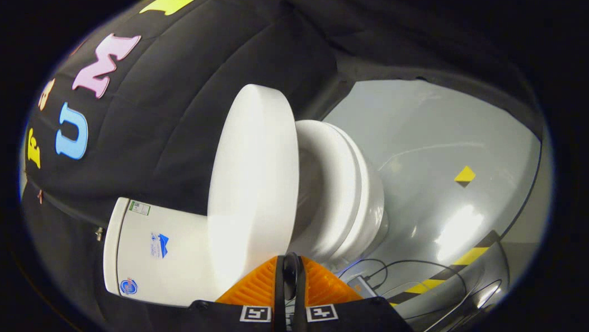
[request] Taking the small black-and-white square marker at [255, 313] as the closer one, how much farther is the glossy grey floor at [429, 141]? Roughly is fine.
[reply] About 47 cm
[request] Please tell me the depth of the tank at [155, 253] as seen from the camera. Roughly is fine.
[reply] About 30 cm
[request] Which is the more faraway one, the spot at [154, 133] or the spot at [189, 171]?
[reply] The spot at [189, 171]
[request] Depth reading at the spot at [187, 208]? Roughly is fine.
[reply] About 93 cm
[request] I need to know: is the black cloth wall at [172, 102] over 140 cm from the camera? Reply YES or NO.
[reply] NO
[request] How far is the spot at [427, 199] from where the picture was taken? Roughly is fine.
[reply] About 46 cm
